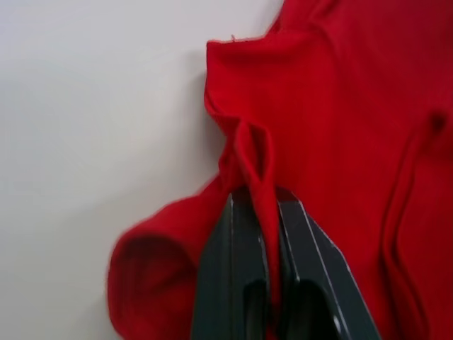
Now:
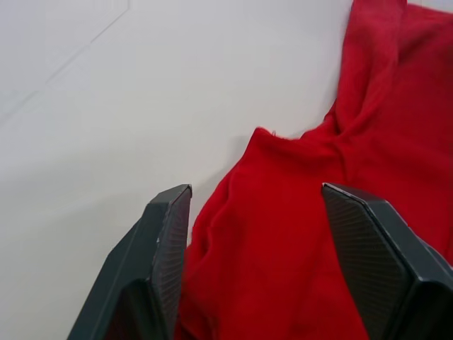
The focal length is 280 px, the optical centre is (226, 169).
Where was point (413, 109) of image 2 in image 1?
out of view
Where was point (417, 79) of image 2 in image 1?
out of view
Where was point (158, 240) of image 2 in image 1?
on the gripper
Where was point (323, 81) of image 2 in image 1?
out of view
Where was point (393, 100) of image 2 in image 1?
out of view
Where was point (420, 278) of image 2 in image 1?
on the gripper
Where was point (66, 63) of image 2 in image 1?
out of view
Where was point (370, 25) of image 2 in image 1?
out of view
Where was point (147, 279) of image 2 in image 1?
on the gripper
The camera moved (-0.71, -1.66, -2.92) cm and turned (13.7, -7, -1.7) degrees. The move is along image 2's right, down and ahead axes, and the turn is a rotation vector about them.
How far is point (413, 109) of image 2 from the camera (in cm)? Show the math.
Same point in image 1: out of view, so can't triangulate
Depth by eye ~ 19.2 cm
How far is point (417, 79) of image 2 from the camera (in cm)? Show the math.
Same point in image 1: out of view, so can't triangulate
Depth by eye ~ 21.3 cm
